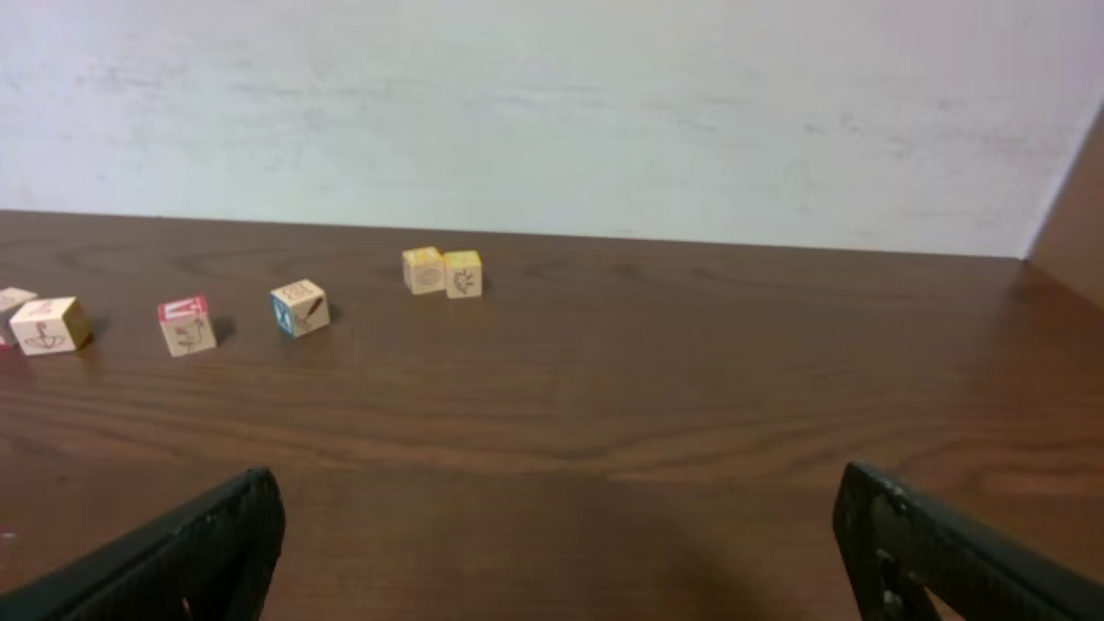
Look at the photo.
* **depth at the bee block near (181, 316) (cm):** 38.5
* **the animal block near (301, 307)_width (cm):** 3.5
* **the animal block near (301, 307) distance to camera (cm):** 41.1
